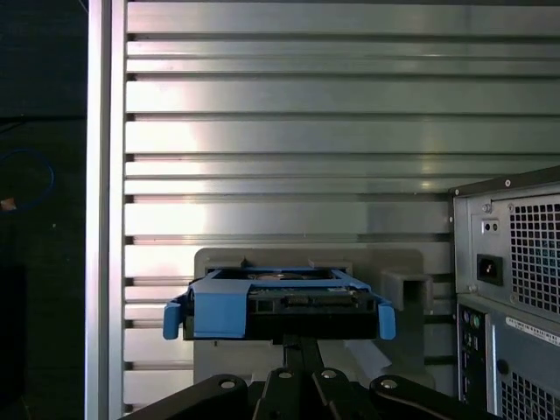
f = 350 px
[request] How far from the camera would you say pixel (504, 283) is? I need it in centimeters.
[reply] 28.0 centimeters
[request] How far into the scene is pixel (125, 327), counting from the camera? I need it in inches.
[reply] 13.0 inches
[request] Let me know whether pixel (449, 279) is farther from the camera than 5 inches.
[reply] Yes
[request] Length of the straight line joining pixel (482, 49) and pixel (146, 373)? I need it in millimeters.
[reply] 459 millimeters
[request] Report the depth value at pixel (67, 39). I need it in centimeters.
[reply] 116.7 centimeters
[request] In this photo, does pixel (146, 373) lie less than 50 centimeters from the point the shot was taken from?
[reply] Yes
